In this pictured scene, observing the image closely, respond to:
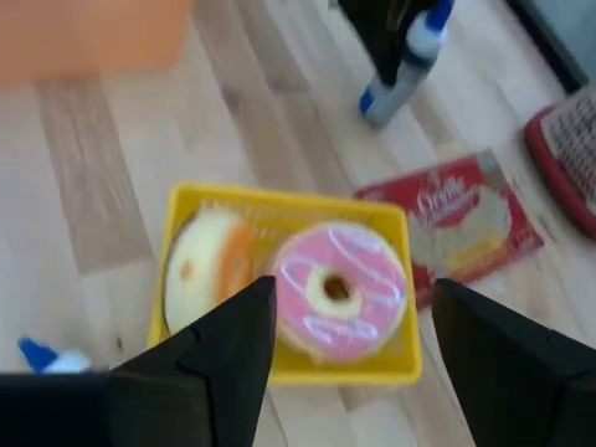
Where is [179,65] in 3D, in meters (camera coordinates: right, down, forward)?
(-0.101, -0.136, 0.350)

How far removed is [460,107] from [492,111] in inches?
1.61

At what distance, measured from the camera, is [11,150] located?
11.38 inches

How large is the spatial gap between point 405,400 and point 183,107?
0.285 metres

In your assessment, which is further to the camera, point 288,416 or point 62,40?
point 62,40

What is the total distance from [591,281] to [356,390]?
0.261m

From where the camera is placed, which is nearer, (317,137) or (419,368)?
(419,368)

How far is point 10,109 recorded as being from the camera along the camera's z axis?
300 mm

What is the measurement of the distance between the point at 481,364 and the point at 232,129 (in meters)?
0.294

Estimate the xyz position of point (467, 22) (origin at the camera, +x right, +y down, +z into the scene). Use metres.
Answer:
(0.204, -0.241, 0.471)

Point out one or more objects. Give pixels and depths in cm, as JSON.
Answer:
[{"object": "pink frosted donut", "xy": [337, 296], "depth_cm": 23.9}]

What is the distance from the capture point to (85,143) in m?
0.303

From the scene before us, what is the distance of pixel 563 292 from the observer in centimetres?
35.3

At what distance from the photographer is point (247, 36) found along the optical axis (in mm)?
380

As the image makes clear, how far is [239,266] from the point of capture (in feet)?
0.758

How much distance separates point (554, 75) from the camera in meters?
0.474

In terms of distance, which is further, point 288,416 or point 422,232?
point 422,232

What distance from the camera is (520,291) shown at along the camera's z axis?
13.51 inches
